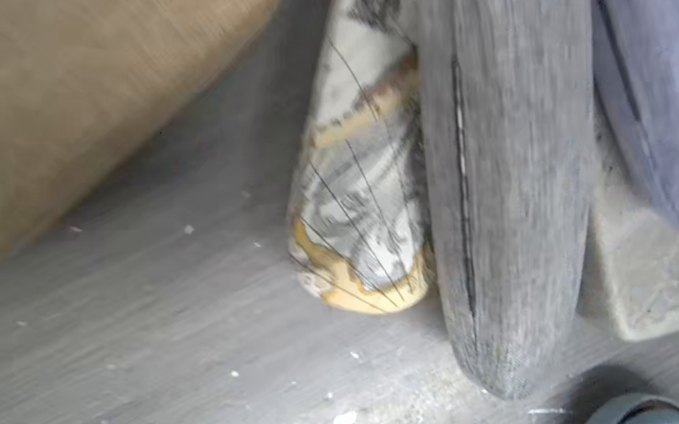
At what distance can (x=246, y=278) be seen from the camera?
0.621 ft

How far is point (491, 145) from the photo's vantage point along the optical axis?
0.127 meters

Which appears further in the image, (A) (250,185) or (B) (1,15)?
(A) (250,185)

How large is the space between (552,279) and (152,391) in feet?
0.490

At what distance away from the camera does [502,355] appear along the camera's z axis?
0.506 ft

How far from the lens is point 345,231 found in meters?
0.157

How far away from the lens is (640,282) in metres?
0.179

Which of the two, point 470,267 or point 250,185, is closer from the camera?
point 470,267

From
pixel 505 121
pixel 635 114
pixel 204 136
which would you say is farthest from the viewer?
pixel 204 136

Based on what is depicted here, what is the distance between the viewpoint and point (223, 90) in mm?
184

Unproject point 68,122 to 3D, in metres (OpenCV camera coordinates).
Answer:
(-0.084, -0.026, 0.141)

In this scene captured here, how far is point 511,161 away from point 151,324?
141 mm

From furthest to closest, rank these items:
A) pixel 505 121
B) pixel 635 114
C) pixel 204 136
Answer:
pixel 204 136
pixel 635 114
pixel 505 121

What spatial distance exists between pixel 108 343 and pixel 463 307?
0.133m

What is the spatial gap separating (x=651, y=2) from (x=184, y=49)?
13.5 cm

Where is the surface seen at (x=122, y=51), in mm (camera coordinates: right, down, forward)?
(-67, -47, 142)

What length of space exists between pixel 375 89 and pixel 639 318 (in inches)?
4.81

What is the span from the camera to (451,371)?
0.674 ft

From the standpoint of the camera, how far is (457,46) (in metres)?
0.122

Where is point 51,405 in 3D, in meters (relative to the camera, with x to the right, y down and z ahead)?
(-0.113, 0.071, 0.179)

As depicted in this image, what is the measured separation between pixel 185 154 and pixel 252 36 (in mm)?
49

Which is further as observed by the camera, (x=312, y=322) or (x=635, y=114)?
(x=312, y=322)

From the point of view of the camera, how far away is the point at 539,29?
129 millimetres
